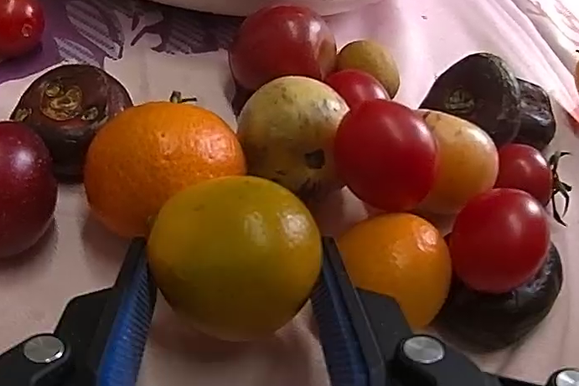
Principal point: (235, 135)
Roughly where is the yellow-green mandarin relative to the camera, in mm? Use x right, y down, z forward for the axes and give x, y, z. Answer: [1, 26, 100]
